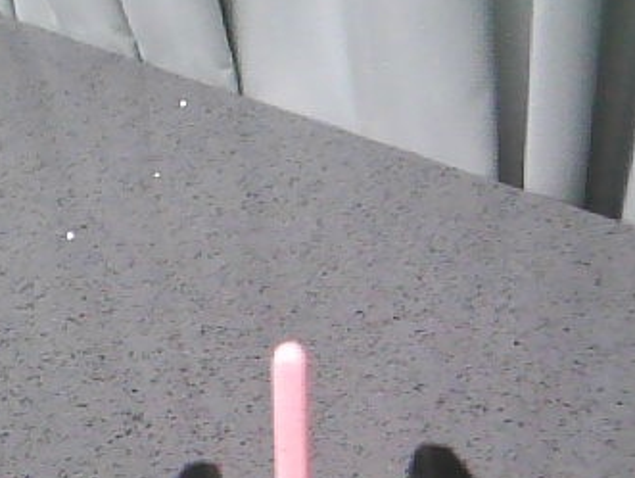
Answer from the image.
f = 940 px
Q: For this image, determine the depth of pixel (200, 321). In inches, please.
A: Somewhere near 19.2 inches.
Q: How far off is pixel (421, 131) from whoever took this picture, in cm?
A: The depth is 57.2 centimetres.
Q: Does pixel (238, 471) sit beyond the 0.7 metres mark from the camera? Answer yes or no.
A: no
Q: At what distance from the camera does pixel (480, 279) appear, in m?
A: Pixel (480, 279) sits about 0.496 metres away.
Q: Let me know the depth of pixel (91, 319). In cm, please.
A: Estimated at 49.4 centimetres.
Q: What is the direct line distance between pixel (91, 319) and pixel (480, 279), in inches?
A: Estimated: 8.1 inches.
